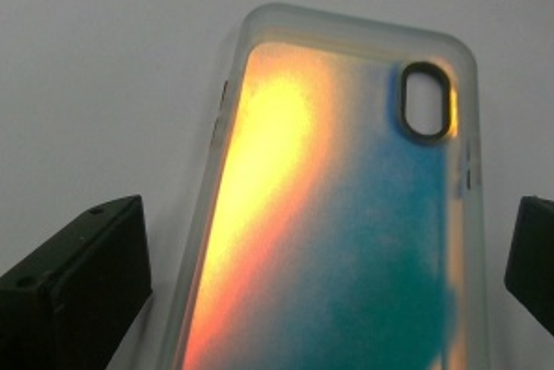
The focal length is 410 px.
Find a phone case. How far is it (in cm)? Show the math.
Pixel: (338, 266)
Endpoints: (193, 218), (482, 218)
Size in the image = 482 - 193 = 289 px
Physical size ~ 8.3 cm
Depth = focal length * physical size / size in the image = 410 * 8.3 / 289 = 11.8 cm
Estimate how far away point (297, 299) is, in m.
0.104
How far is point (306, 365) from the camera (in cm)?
9.8
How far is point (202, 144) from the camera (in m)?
0.118
